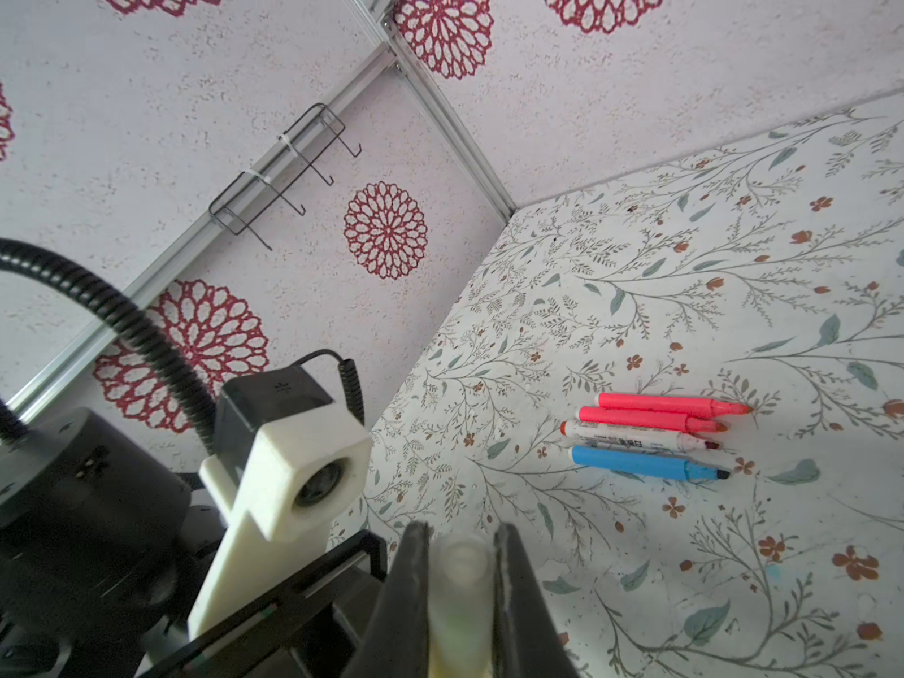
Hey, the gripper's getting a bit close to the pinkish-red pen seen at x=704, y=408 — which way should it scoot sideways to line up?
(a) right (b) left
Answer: (a) right
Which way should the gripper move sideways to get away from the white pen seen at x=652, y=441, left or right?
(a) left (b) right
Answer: (a) left
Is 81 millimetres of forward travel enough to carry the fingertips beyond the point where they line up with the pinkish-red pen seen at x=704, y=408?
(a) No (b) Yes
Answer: (a) No
